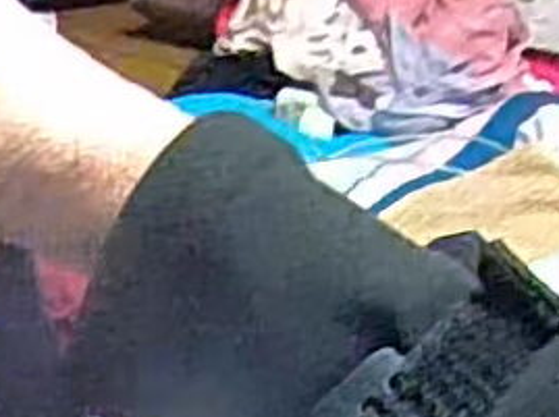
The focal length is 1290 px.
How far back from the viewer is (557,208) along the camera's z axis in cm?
112.3

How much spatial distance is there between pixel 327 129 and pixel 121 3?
27.68 inches

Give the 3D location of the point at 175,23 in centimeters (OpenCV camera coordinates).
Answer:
(-17.4, -30.7, 216.9)

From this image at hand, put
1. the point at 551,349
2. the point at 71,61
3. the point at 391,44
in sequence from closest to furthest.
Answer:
the point at 551,349 < the point at 71,61 < the point at 391,44

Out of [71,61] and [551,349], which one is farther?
[71,61]

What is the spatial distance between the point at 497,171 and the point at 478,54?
498 mm

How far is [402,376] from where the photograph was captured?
9.67 inches

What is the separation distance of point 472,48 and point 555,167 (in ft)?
1.777

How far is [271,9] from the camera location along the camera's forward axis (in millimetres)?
1827

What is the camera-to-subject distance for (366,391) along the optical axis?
24.7 cm

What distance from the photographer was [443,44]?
168.7cm

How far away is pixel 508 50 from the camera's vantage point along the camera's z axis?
66.09 inches

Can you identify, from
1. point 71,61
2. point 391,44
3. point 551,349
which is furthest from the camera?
point 391,44

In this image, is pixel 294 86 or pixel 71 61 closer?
pixel 71 61

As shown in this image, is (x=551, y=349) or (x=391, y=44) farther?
(x=391, y=44)

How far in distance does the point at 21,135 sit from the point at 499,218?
36.01 inches

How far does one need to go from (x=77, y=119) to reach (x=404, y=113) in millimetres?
1359

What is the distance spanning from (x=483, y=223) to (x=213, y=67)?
79.9cm

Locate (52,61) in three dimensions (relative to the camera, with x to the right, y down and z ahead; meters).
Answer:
(-0.050, -0.033, 0.288)

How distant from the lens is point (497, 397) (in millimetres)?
240

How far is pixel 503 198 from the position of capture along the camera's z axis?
3.811ft

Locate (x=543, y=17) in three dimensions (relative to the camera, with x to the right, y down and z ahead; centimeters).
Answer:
(36.9, -26.6, 184.2)

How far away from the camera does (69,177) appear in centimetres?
27.0
